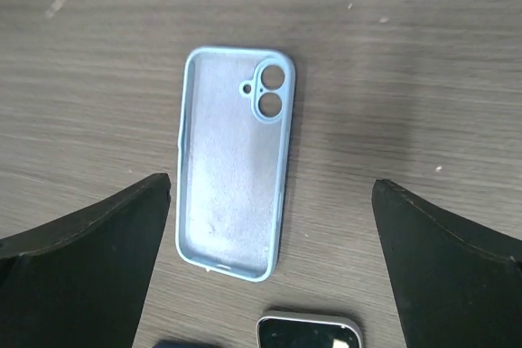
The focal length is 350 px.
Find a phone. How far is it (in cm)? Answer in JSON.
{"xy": [289, 335], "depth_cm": 23.1}
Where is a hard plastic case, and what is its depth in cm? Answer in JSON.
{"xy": [233, 148], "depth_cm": 24.2}
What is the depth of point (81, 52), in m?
0.276
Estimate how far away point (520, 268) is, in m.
0.060
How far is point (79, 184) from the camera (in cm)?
29.2
